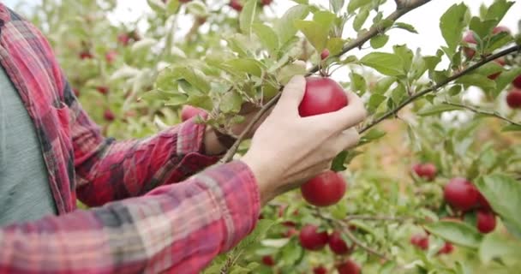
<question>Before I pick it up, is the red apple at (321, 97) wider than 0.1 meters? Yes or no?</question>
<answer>No.</answer>
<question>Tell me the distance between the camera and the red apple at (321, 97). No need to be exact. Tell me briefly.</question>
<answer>Looks like 1.2 meters.</answer>
